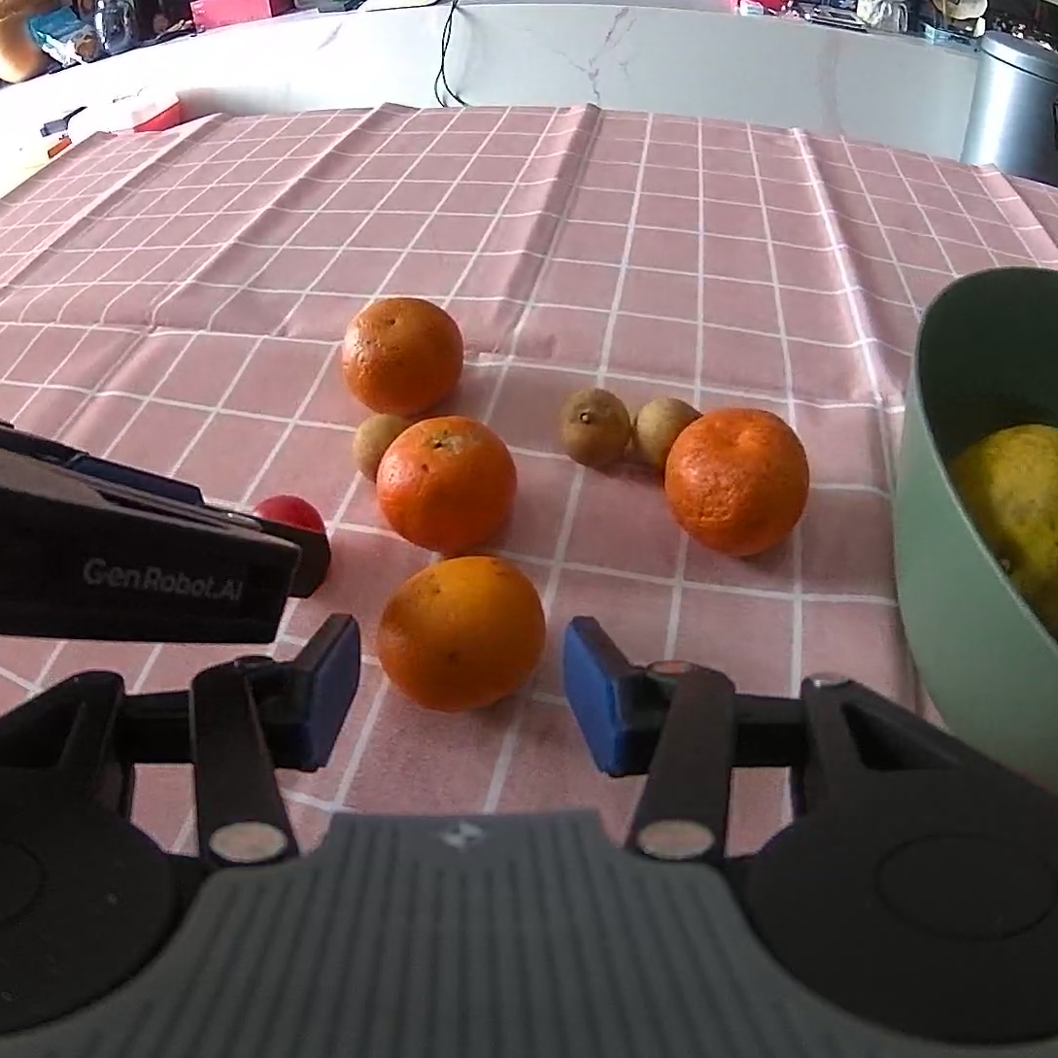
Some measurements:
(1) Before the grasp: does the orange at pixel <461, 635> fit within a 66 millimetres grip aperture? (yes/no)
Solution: yes
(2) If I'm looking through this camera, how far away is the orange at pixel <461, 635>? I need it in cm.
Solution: 17.0
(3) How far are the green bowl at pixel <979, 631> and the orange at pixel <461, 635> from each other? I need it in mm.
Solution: 119
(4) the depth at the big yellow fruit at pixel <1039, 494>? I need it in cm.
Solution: 12.4
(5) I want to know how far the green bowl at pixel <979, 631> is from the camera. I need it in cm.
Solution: 12.1
